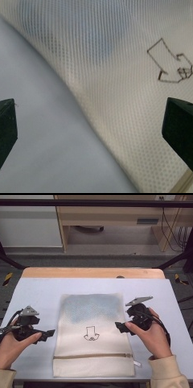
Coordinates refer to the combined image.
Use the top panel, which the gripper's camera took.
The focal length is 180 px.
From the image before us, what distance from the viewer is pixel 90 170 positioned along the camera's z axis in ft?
0.56

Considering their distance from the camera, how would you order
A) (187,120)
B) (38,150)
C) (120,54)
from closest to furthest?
1. (187,120)
2. (38,150)
3. (120,54)

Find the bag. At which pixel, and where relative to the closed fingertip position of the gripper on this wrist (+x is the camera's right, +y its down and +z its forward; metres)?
(126, 80), offset (0.041, -0.026, 0.095)

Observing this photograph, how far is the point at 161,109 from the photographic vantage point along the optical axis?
0.21 metres

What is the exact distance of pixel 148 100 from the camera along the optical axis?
0.21 meters

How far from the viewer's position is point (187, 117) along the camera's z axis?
0.09m

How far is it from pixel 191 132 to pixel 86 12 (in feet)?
0.55

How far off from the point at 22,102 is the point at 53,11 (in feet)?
0.34

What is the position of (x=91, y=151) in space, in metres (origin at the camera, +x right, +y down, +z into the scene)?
(-0.006, 0.056, 0.177)

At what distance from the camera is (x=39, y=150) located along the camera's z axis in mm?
165

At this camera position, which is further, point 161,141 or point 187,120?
point 161,141

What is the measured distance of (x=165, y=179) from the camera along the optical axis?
0.18 meters

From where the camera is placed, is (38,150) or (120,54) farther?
(120,54)

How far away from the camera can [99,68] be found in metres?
0.19

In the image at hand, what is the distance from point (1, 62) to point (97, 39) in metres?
0.11

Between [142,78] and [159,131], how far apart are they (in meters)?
0.06

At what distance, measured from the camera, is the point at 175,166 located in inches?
7.29

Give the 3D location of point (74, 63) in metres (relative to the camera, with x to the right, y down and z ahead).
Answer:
(-0.023, -0.033, 0.175)
